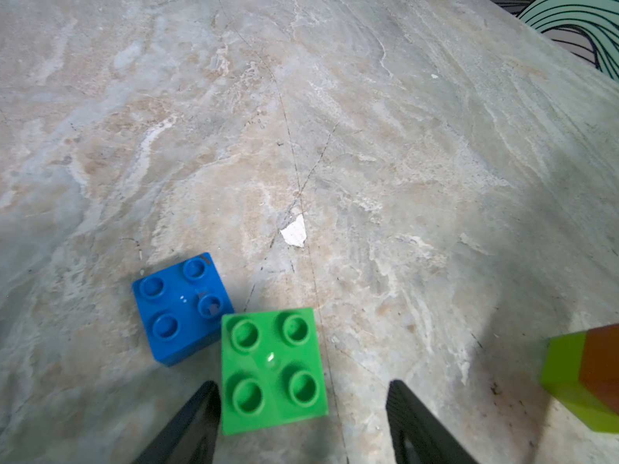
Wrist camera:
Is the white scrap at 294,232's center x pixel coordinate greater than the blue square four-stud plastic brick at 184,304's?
yes
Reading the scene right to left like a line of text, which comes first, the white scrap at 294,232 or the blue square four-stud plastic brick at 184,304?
the white scrap
